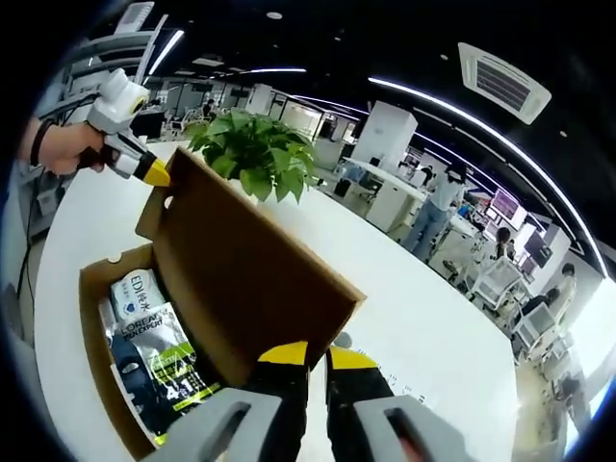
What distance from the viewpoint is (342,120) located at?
16.322ft

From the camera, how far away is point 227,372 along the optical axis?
0.16m

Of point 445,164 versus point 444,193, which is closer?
point 444,193

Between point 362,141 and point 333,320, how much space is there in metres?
5.35

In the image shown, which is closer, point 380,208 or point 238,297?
point 238,297

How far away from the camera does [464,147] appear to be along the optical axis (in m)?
3.98

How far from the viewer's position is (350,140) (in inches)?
197.63

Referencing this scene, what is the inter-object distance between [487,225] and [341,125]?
4638 millimetres

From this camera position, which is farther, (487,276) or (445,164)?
(445,164)

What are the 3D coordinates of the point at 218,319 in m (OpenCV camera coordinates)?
(-0.090, 0.064, 0.161)

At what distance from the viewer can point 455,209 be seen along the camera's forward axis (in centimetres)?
215.5

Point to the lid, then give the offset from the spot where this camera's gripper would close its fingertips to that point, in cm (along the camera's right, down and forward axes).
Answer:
(250,278), offset (-5.9, -3.4, 1.3)

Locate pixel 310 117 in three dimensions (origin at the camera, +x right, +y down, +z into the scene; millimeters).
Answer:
(-194, -3961, 5230)

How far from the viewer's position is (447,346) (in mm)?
423

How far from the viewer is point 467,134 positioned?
125.18 inches

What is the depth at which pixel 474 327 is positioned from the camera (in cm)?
53.2

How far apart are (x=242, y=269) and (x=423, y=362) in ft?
1.45

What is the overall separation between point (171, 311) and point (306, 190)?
850 millimetres

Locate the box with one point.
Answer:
(96,326)
